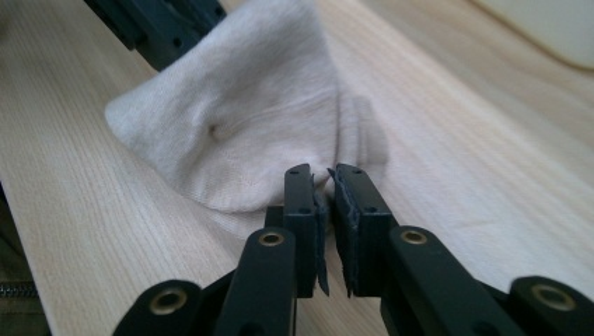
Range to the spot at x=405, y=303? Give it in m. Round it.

0.06 m

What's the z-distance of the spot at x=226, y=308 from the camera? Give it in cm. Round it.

5 cm

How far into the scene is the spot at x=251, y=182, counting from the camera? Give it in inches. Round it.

4 in

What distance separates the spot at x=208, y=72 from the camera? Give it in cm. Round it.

8 cm

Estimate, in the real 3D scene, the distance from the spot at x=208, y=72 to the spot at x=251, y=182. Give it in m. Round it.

0.04 m

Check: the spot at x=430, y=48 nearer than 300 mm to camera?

Yes

